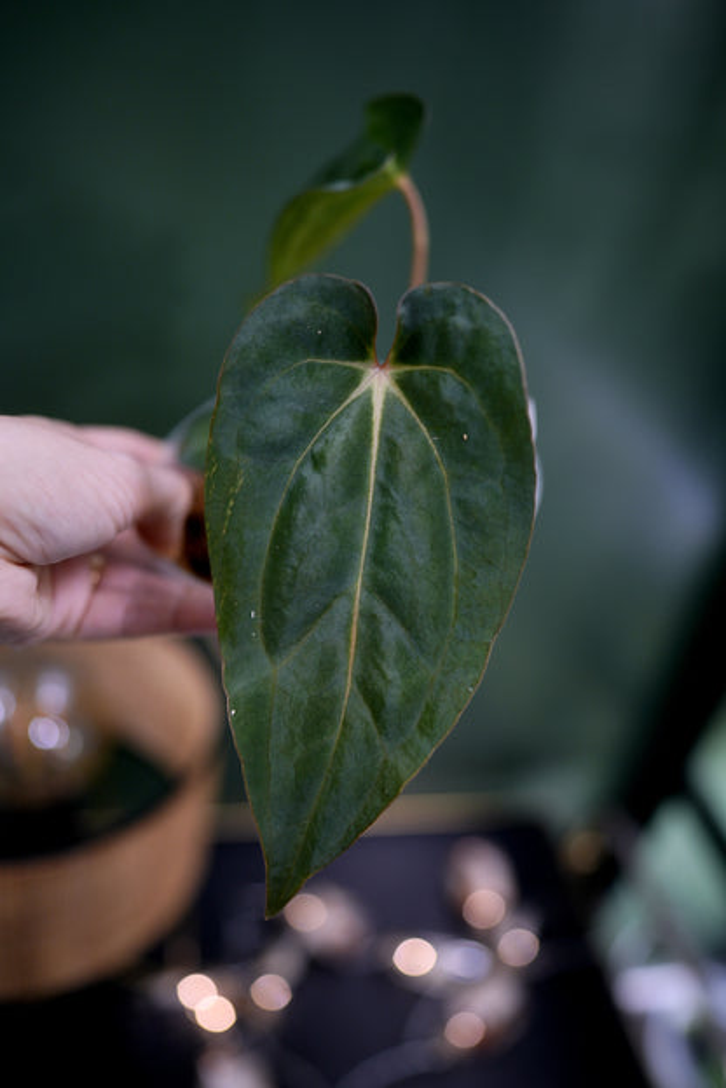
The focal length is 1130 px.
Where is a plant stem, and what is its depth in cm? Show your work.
Position in the image: (416, 231)
Endpoints: (409, 175), (421, 283)
Span in pixels = √((421 - 409)² + (283 - 175)²) = 109 px
Actual span ≈ 3.6 cm
Distance from the camera = focal length · actual span / span in pixels = 1130 · 3.6 / 109 = 37.3 cm
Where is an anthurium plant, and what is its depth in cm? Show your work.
Position in the image: (358, 513)
Endpoints: (274, 911), (400, 95)
Span in pixels = √((400 - 274)² + (911 - 95)²) = 826 px
Actual span ≈ 22.4 cm
Distance from the camera = focal length · actual span / span in pixels = 1130 · 22.4 / 826 = 30.6 cm
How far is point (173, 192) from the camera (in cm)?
52.1
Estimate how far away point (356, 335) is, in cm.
32.5
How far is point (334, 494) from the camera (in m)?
0.313
